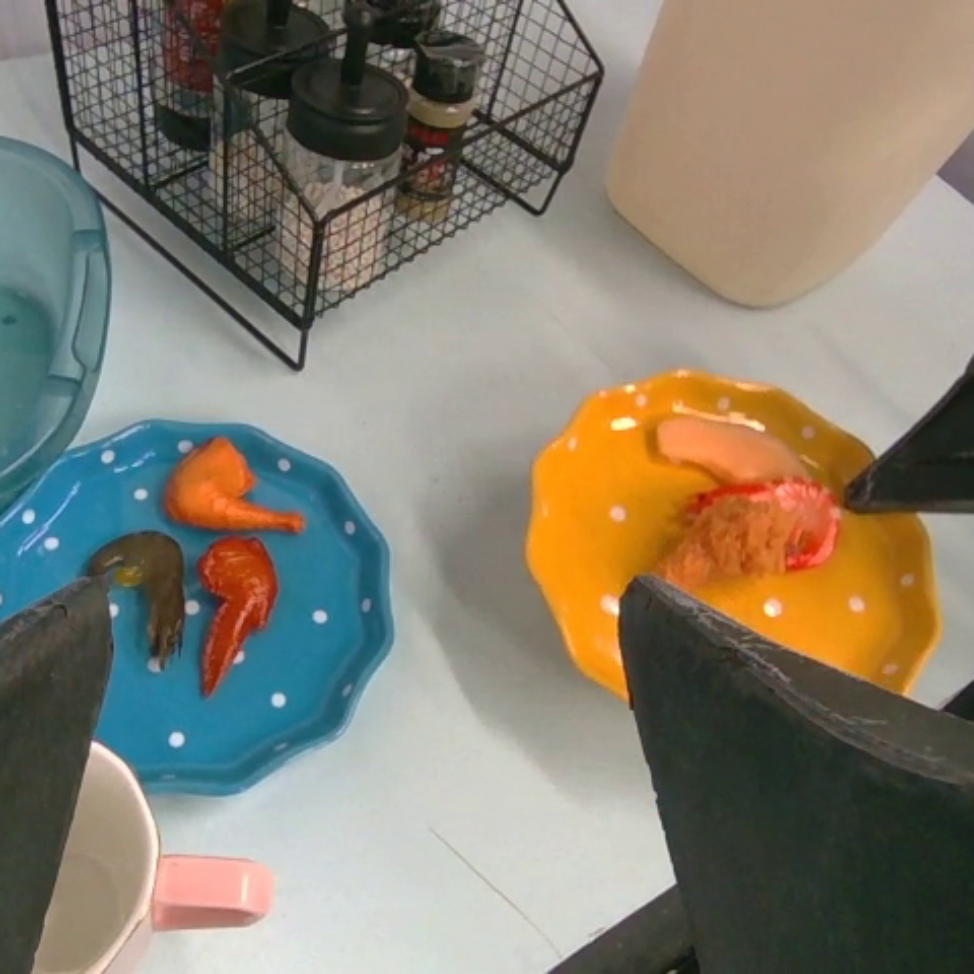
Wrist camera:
- Would swinging the camera right bring the pink mug at x=136, y=891 closer to the middle of the image?
- no
- For someone standing in front of the camera and facing it, is the orange dotted plate at x=849, y=609 to their left or right?
- left
- To push the pink mug at x=136, y=891 off the farther of the photo's left and right edges, which side of it do I poke, right or left?
- left
